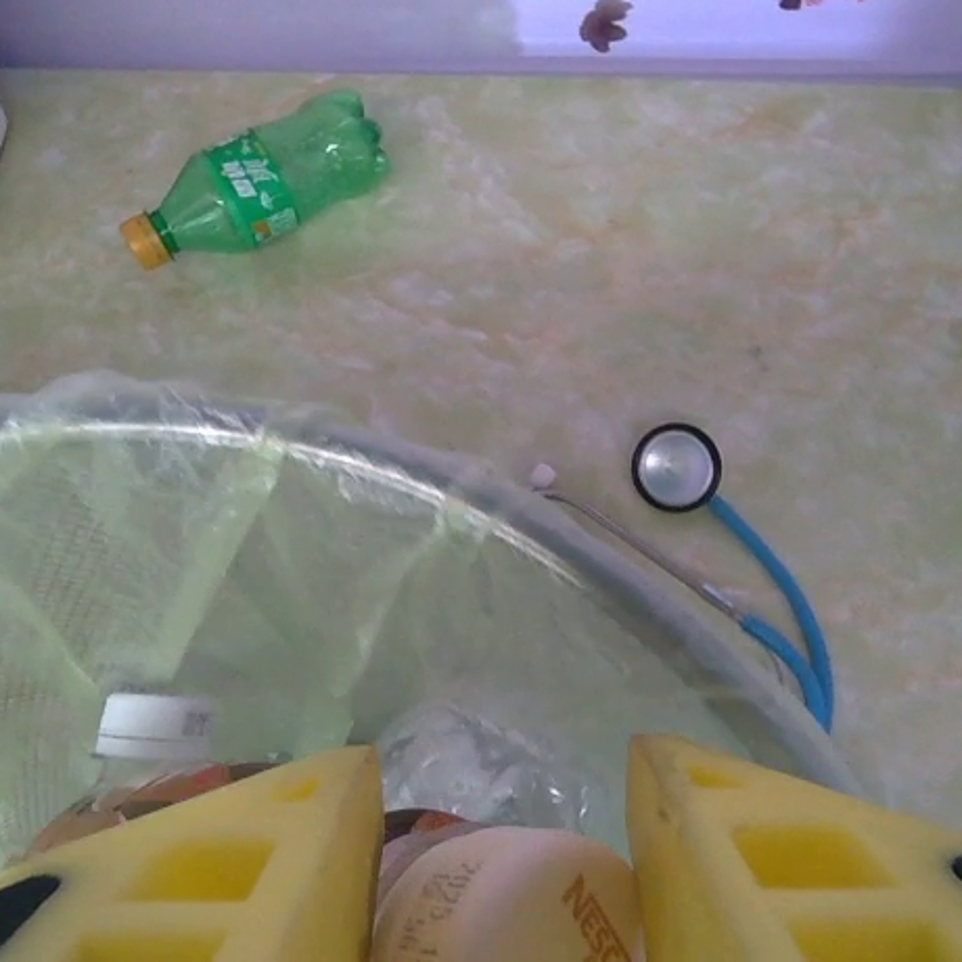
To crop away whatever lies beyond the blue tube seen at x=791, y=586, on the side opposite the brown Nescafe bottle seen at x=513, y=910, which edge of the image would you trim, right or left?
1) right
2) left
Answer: 1)
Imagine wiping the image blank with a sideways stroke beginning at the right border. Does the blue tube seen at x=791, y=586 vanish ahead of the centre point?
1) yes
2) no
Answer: 1)
